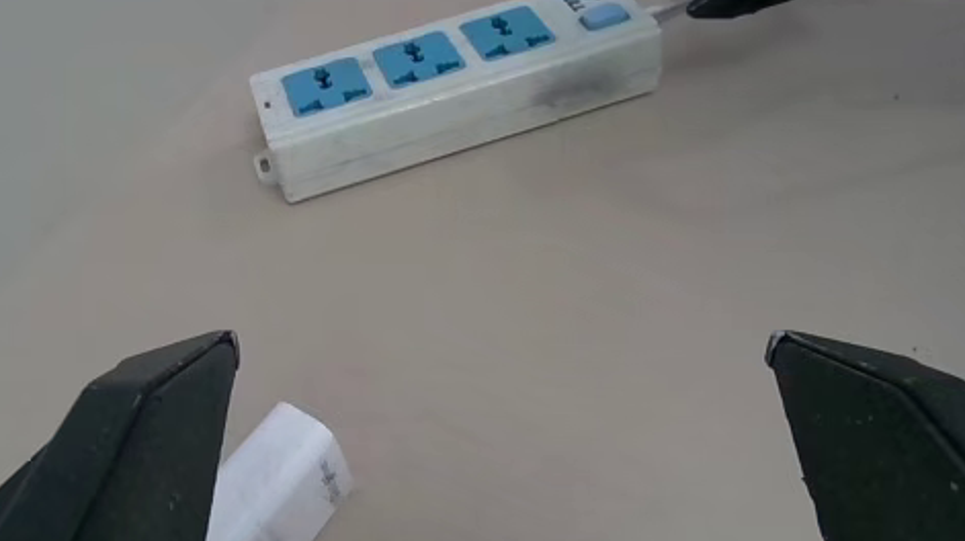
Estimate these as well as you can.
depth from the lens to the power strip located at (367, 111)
12.8 in
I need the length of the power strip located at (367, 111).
6.6 in
